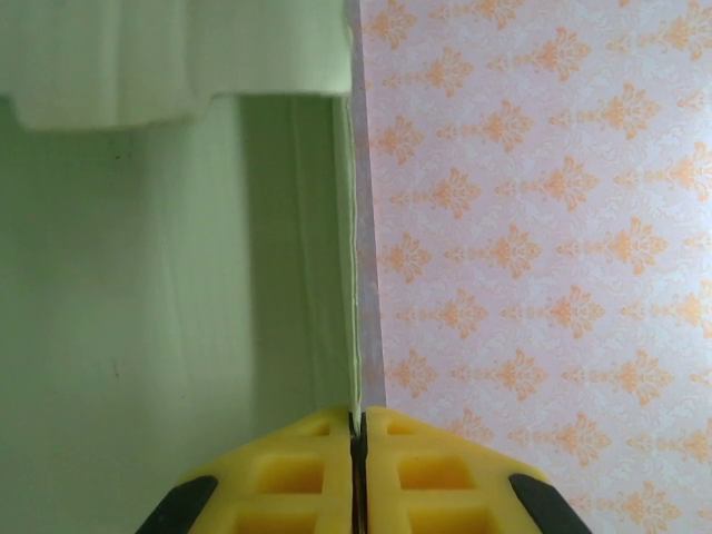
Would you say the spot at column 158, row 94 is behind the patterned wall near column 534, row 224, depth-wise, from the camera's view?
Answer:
No
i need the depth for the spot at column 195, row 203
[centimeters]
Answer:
It's 11.0 cm away.
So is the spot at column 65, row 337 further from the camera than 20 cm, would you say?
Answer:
No
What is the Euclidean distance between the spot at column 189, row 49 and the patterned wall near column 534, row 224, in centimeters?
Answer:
About 45.6 cm, straight-line.
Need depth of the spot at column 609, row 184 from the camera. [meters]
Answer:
The depth is 0.467 m.
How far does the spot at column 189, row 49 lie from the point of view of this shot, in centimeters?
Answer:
About 9.9 cm.
